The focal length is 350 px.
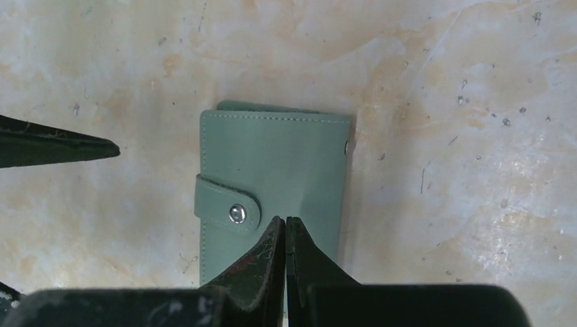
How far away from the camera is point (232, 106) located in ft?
0.643

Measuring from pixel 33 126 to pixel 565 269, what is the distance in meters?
0.234

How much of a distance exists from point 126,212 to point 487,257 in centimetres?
21.6

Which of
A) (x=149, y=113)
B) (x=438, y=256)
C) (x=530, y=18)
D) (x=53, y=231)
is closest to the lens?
(x=530, y=18)

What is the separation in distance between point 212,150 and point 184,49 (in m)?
0.065

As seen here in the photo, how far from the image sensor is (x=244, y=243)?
0.595 ft

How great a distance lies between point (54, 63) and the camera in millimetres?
243

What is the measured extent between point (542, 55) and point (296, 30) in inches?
4.32

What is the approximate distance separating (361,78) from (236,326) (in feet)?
0.477

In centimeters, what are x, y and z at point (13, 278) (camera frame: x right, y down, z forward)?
(-23.2, 9.7, 29.3)

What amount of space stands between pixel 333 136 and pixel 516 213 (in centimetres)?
8.9

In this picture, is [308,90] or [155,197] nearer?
[308,90]

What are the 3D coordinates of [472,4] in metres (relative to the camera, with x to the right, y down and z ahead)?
(0.079, -0.068, 0.148)

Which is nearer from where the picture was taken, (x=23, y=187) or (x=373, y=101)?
(x=373, y=101)

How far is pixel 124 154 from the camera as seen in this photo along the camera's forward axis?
23.0 cm

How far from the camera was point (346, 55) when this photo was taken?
0.170 meters

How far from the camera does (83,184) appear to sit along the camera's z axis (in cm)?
24.8

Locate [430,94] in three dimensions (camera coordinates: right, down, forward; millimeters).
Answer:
(65, -31, 158)

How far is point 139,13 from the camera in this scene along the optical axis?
212 millimetres

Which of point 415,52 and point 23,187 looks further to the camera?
point 23,187

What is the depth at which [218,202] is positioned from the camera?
0.593 ft

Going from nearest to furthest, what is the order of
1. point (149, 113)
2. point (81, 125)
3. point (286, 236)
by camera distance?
point (286, 236) → point (149, 113) → point (81, 125)

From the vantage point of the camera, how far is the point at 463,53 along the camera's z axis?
151 mm
